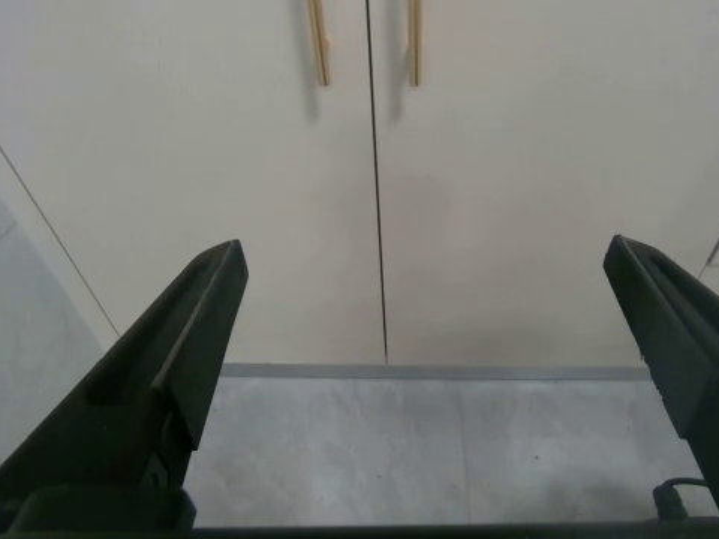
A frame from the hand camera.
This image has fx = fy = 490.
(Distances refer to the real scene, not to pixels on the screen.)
* **point (375, 300) distance from point (259, 270):** 0.155 m
* **point (375, 300) vs point (214, 478) closest:** point (375, 300)
* **depth of point (259, 270):** 0.634 m
* **point (537, 348) depth from viewpoint:** 0.704 m
* **range to point (23, 129):** 0.520 m
* **point (528, 319) depth (from camera):** 0.662 m
* **camera depth of point (250, 90):** 0.472 m
